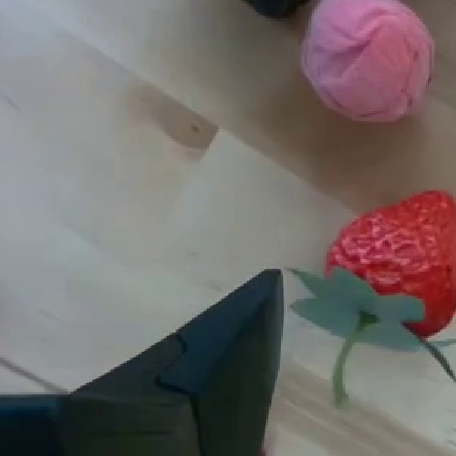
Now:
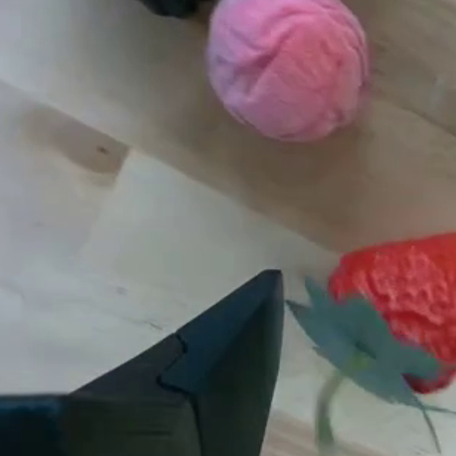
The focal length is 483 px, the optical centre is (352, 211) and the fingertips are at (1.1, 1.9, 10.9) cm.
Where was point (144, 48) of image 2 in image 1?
[241, 44]
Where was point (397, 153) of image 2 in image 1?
[447, 146]
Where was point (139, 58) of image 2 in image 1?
[237, 52]
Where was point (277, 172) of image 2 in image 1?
[343, 156]
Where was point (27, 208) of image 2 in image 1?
[124, 176]
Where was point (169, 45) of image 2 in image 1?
[263, 42]
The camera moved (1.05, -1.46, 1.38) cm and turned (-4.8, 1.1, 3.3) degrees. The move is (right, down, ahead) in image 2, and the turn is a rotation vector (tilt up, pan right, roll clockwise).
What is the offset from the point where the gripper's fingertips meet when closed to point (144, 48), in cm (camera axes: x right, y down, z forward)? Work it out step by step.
In image 1: (241, 44)
Lens distortion: small
Corrected for the turn = (241, 44) rotated by (4.8, -1.1, -3.3) degrees = (216, 4)
Parallax in x = 216 - 144 = 72 px
Pixels from centre = 216 - 352 = -136 px
Depth = (focal length * move right - pixels from centre * move ahead) / parallax = (483 * 1.05 - (-136) * 1.38) / 72 = (507.15 - (-187.68)) / 72 = 694.83 / 72 = 9.7 cm
Right of the camera = (x - centre x) * depth / focal length = (144 - 352) * 9.7 / 483 = -4.2 cm
Down from the camera = (y - centre y) * depth / focal length = (48 - 211) * 9.7 / 483 = -3.3 cm
Offset = (right, down, depth) - fingertips = (-4.2, -3.3, 9.7) - (1.1, 1.9, 10.9) = (-5.3, -5.2, -1.2) cm
Between the fingers? no
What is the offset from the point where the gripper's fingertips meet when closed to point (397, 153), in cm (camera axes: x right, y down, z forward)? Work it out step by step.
In image 1: (447, 146)
Lens distortion: small
Corrected for the turn = (447, 146) rotated by (4.8, -1.1, -3.3) degrees = (434, 99)
Parallax in y = 99 - 153 = -54 px
Pixels from centre = 99 - 211 = -112 px
Depth = (focal length * move down - pixels from centre * move ahead) / parallax = (483 * (-1.46) - (-112) * 1.38) / (-54) = (-705.18 - (-154.56)) / (-54) = -550.62 / (-54) = 10.2 cm
Right of the camera = (x - centre x) * depth / focal length = (397 - 352) * 10.2 / 483 = 1.0 cm
Down from the camera = (y - centre y) * depth / focal length = (153 - 211) * 10.2 / 483 = -1.2 cm
Offset = (right, down, depth) - fingertips = (1.0, -1.2, 10.2) - (1.1, 1.9, 10.9) = (-0.1, -3.1, -0.7) cm
Between the fingers? no
